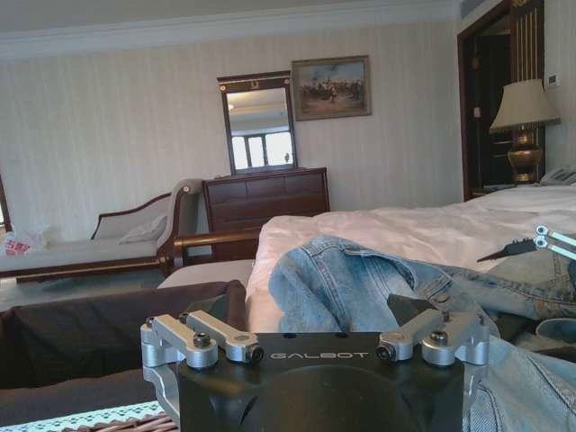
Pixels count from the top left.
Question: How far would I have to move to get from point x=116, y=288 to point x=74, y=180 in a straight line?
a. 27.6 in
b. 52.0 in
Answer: b

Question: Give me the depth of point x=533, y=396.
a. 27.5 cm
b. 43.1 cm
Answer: a

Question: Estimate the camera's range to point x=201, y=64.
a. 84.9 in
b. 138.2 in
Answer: b

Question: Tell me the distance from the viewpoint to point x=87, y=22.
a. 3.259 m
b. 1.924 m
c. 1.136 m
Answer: a

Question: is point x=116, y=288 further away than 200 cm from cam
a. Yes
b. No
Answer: a

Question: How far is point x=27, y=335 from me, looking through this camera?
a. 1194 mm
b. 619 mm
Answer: b

